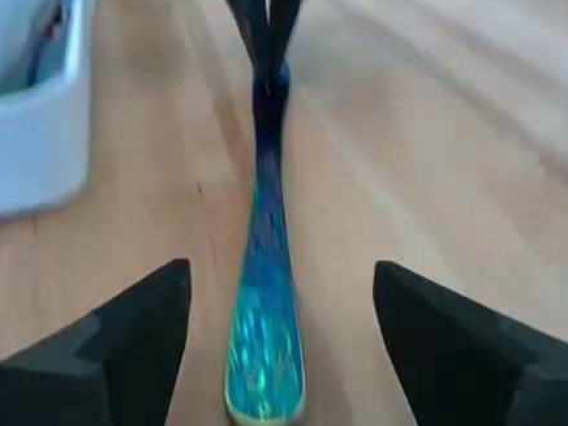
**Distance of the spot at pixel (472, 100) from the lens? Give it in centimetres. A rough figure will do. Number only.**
21

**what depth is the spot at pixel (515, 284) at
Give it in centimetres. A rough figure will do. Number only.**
13

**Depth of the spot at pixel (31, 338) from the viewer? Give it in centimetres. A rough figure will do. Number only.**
12

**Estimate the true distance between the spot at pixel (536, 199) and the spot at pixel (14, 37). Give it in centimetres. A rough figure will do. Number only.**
28

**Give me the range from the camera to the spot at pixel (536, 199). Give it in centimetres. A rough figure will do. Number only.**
16

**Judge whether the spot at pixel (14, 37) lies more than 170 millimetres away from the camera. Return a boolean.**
true

